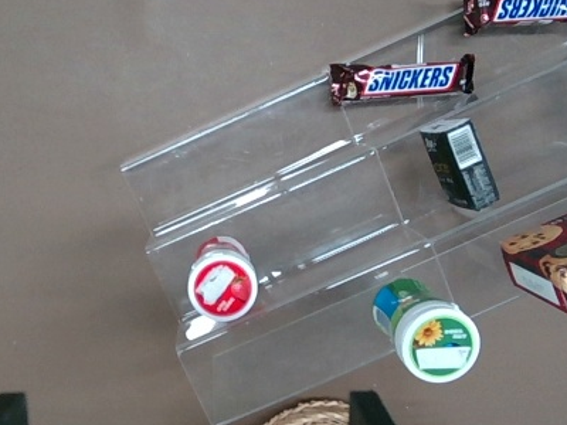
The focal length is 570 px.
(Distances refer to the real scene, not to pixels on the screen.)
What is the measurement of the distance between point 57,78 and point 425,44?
36.4 centimetres

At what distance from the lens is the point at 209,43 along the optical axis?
0.546 m

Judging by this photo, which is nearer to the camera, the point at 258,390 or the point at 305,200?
the point at 258,390

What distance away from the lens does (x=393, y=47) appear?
0.563 meters

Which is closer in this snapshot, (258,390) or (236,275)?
(236,275)

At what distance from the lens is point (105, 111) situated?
0.544m

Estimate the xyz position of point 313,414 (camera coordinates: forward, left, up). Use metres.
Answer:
(0.586, -0.030, -0.207)

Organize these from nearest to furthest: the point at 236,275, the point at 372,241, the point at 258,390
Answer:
the point at 236,275, the point at 258,390, the point at 372,241

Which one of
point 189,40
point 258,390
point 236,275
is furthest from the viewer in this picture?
point 189,40

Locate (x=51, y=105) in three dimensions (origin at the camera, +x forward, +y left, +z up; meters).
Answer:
(0.538, 0.229, 0.106)

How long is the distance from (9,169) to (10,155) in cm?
1.4

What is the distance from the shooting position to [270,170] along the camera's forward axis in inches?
22.26

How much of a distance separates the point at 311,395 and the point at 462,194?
0.275 m

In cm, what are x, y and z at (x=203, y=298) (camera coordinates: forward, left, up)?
(39.9, 5.7, -6.1)

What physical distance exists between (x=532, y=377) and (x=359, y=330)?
241 mm

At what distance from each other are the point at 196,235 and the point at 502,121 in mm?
324

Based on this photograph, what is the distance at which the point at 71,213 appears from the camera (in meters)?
0.556

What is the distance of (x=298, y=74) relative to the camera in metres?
0.558

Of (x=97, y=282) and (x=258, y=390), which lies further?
(x=97, y=282)

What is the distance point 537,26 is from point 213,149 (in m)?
0.335

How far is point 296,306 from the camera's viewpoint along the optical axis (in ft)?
1.795

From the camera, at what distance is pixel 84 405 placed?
58.9 cm

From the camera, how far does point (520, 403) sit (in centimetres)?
63.3
